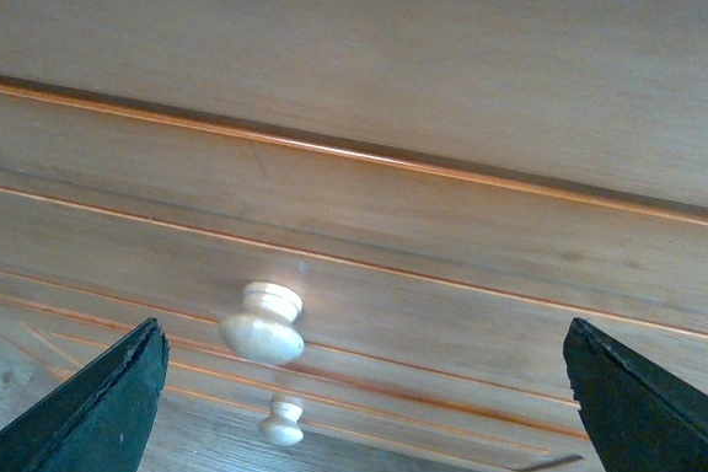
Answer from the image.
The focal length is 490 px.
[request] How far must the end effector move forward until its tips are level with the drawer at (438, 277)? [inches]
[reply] 0.8 in.
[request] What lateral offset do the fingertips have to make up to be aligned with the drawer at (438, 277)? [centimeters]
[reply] Right by 2.1 cm.
